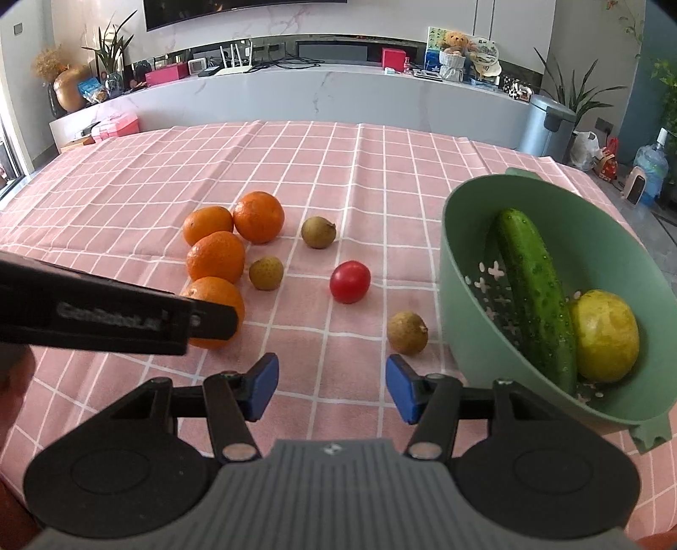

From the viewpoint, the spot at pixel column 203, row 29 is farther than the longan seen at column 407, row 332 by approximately 1089 mm.
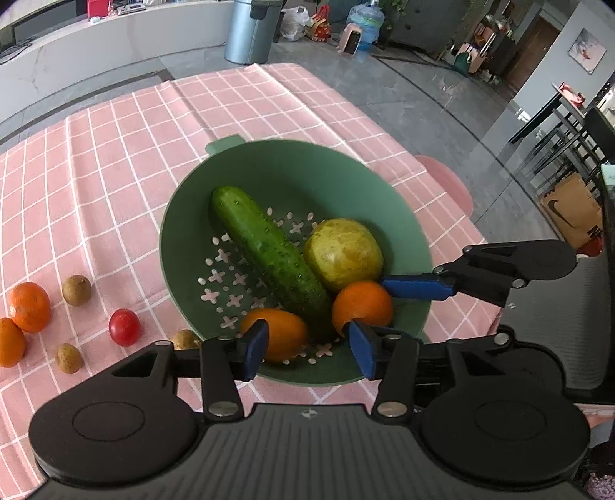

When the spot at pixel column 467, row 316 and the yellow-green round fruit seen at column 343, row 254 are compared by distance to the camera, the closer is the yellow-green round fruit seen at column 343, row 254.
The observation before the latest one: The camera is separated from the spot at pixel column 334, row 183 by 326 mm.
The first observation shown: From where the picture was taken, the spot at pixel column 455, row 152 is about 403 mm away.
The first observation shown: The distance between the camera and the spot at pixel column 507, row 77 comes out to 1278 mm.
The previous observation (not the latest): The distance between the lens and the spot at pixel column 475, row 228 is 208 mm.
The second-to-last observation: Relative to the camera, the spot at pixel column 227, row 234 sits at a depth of 211 mm.
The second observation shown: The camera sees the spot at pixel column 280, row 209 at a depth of 271 mm.
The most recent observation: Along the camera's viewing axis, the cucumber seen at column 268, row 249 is 200 mm out.
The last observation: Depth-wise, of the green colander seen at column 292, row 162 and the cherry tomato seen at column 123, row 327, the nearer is the cherry tomato.
